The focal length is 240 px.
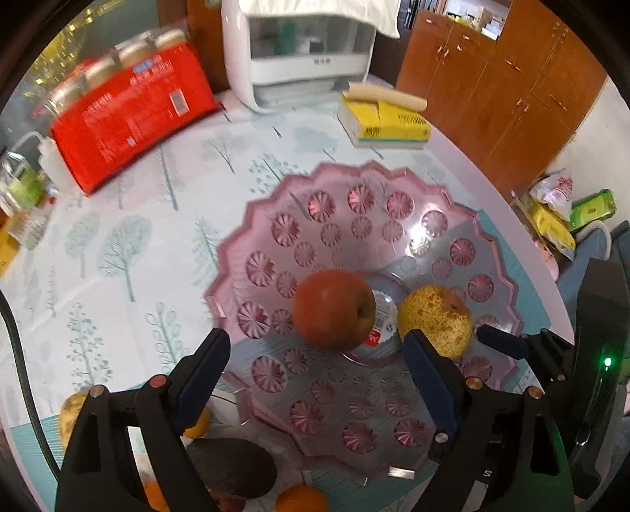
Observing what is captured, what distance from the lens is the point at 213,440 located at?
14.6cm

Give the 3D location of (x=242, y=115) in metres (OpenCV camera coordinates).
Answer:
(-0.128, -0.272, 0.360)

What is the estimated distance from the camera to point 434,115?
1.475 meters

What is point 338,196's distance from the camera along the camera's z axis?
22.9 cm

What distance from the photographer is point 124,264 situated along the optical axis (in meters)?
0.228

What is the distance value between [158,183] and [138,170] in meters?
0.071

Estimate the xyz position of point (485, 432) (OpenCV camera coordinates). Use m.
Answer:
(0.050, 0.048, 0.044)

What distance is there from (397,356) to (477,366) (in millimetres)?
80

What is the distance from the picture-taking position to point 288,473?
15.8 centimetres

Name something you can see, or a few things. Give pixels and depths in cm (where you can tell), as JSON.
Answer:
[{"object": "apple", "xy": [334, 309], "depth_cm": 16.8}, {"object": "dark avocado", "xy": [232, 469]}, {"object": "tablecloth", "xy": [118, 244], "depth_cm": 23.7}]

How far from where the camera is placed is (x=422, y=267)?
0.792ft

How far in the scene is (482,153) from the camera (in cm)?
127.1

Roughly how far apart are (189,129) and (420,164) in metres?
0.400

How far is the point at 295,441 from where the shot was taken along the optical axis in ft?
0.406

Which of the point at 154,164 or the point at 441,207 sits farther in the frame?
the point at 154,164

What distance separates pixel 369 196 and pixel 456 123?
1.799 metres

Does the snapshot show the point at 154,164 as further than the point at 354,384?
Yes

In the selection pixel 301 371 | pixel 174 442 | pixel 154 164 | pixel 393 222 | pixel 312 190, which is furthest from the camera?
pixel 154 164
